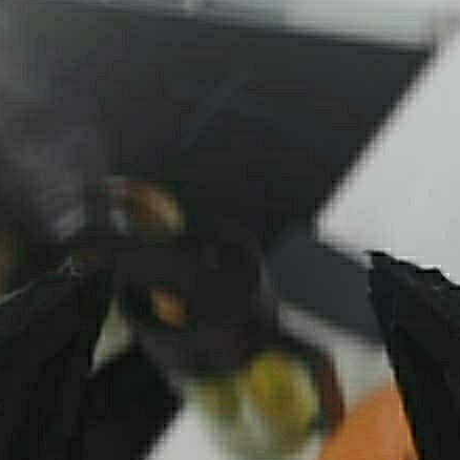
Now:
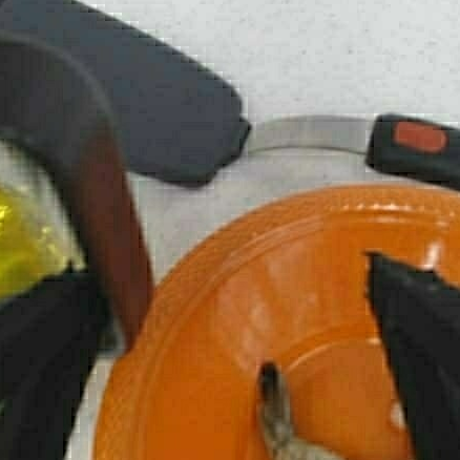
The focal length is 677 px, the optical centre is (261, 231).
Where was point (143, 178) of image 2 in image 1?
[340, 343]
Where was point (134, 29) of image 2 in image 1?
[347, 255]
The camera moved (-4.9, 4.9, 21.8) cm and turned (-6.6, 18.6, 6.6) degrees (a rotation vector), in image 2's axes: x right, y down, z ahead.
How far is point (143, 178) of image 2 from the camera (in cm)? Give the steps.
In image 1: (340, 343)
Lens distortion: small
With the camera's turn undone = (340, 343) rotated by (6.6, -18.6, -6.6) degrees = (126, 267)
Disparity in y = 267 - 178 = 89 px
Pixels from centre = 267 - 231 = 36 px
Depth = (focal length · move down - pixels from centre · move ahead) / disparity = (677 · 4.9 - 36 · 21.8) / 89 = (3317.3 - 784.8) / 89 = 2532.5 / 89 = 28.5 cm
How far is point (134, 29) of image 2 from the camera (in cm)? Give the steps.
In image 1: (347, 255)
Lens distortion: small
With the camera's turn undone = (347, 255) rotated by (6.6, -18.6, -6.6) degrees = (123, 179)
Disparity in y = 179 - 29 = 150 px
Pixels from centre = 179 - 231 = -52 px
Depth = (focal length · move down - pixels from centre · move ahead) / disparity = (677 · 4.9 - (-52) · 21.8) / 150 = (3317.3 - (-1133.6)) / 150 = 4450.9 / 150 = 29.7 cm
